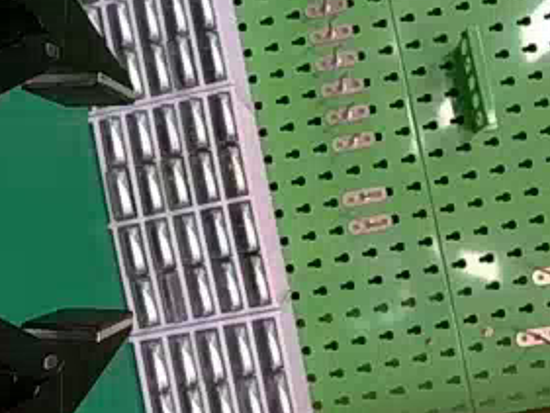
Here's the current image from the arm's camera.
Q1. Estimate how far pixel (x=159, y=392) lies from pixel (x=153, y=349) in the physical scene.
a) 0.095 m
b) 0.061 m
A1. b

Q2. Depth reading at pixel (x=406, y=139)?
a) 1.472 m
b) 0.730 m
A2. b

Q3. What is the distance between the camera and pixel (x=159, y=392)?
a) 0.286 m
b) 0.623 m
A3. b

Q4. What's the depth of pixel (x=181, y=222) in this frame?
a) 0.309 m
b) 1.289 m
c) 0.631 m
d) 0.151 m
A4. c

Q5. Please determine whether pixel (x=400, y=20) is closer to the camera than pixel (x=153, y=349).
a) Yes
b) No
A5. b

